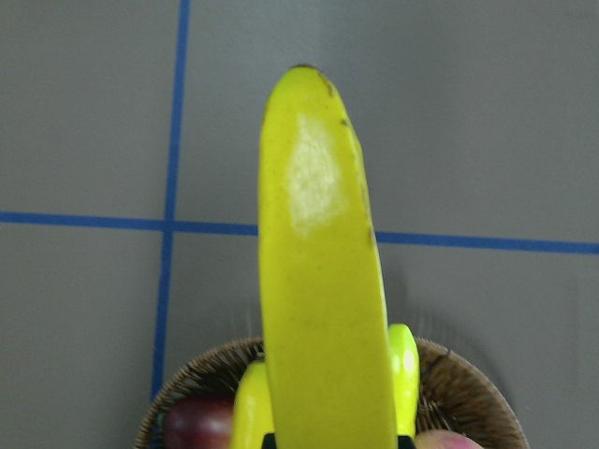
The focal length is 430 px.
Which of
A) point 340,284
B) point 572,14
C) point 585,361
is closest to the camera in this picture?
point 340,284

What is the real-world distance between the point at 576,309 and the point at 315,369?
0.37 metres

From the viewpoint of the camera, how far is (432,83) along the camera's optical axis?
408 millimetres

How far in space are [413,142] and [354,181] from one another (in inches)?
12.55

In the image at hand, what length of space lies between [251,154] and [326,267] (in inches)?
12.63

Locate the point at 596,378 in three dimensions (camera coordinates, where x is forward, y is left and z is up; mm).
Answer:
(375, -260, -136)

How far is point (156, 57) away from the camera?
16.59 inches

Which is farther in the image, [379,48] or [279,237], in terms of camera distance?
[379,48]

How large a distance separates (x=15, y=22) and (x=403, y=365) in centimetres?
48.4

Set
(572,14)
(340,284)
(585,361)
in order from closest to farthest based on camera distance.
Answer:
1. (340,284)
2. (585,361)
3. (572,14)

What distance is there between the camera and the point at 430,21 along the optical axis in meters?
0.41

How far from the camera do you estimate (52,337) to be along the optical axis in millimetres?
397

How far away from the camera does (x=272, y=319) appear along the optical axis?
0.348 ft

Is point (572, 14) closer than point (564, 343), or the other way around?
point (564, 343)

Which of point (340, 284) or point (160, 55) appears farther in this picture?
point (160, 55)

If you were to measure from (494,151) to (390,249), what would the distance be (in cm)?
13.3

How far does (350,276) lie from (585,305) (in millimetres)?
376

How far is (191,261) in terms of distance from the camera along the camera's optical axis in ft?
1.31

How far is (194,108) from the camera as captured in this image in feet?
1.36

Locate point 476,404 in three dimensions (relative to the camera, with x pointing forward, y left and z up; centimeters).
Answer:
(34.5, -14.2, -14.5)

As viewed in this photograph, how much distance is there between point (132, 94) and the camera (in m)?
0.42

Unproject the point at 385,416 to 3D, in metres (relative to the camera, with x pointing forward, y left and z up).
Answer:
(0.102, -0.020, -0.046)

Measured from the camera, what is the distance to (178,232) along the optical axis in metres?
0.40
